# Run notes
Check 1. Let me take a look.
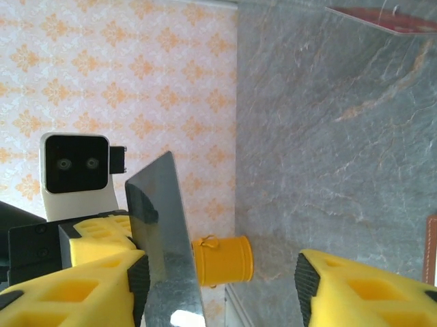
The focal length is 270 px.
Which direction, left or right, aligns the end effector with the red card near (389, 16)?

right

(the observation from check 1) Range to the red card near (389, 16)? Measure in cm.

21.6 centimetres

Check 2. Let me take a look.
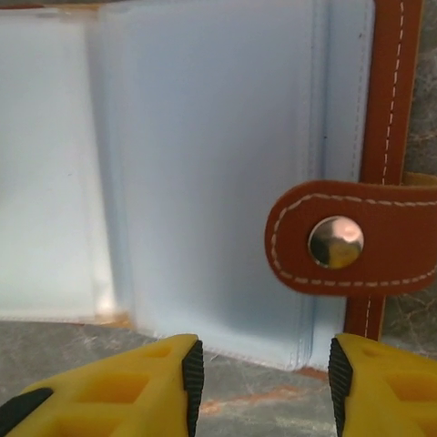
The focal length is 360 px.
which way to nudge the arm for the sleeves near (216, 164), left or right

left

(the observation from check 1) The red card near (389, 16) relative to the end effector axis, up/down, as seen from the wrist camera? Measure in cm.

8.4 centimetres up

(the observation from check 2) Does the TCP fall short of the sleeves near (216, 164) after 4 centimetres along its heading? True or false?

false

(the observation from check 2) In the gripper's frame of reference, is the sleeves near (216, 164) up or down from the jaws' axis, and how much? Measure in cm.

4.4 centimetres up

